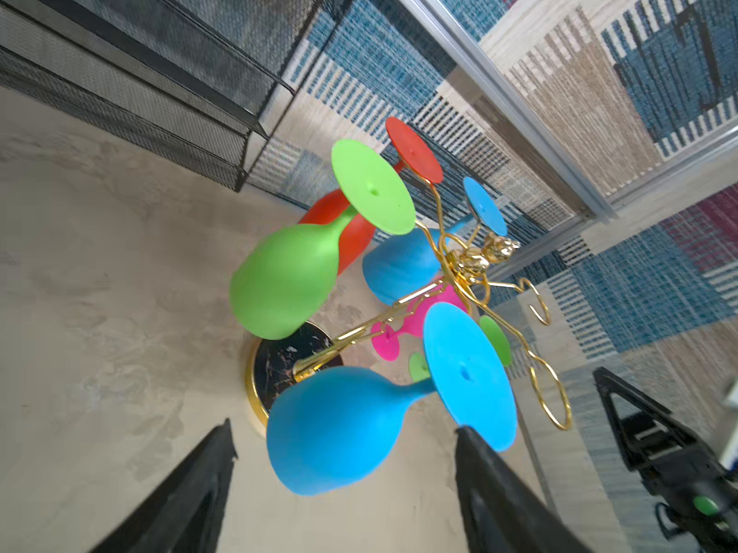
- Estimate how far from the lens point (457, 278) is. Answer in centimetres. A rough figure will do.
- I'd say 28 cm.
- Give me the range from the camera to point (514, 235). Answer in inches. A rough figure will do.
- 35 in.
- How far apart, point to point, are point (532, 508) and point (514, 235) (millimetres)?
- That's roughly 905 mm.
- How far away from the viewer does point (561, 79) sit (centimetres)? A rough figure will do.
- It's about 54 cm away.
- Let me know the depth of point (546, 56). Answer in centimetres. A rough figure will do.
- Point (546, 56) sits about 50 cm away.
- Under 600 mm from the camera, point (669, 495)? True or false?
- True.
